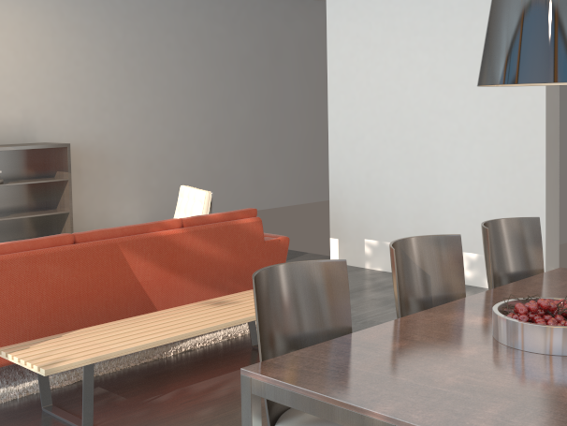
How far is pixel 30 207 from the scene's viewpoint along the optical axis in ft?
31.0

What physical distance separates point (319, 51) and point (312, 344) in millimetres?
10221

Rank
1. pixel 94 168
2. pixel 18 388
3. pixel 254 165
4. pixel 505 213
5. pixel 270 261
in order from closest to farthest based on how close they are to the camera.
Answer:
pixel 18 388 → pixel 270 261 → pixel 505 213 → pixel 94 168 → pixel 254 165

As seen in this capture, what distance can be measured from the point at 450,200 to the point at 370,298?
115 cm

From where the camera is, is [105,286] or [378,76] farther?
[378,76]

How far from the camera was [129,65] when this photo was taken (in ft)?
34.2

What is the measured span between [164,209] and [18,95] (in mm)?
2533

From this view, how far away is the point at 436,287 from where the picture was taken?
144 inches

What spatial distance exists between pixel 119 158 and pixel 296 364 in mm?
8084

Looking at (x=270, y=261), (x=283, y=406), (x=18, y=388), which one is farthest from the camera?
(x=270, y=261)

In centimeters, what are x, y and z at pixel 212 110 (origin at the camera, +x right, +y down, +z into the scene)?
(-98, -142, 1145)

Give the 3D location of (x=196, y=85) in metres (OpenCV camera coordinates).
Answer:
(-1.18, -1.73, 11.21)

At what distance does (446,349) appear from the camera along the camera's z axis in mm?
2860

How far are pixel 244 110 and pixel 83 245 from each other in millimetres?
7472

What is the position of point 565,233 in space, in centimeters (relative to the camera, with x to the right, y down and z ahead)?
(302, 22, 899)

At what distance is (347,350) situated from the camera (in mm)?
2866

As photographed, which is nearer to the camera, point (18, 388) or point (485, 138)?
point (18, 388)

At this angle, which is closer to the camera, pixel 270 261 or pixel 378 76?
pixel 270 261

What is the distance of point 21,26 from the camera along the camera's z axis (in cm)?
934

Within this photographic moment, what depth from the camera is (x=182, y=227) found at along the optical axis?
5.12 meters

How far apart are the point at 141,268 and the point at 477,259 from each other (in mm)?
3193

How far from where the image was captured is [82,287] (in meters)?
4.67

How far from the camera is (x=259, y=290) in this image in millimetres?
2927
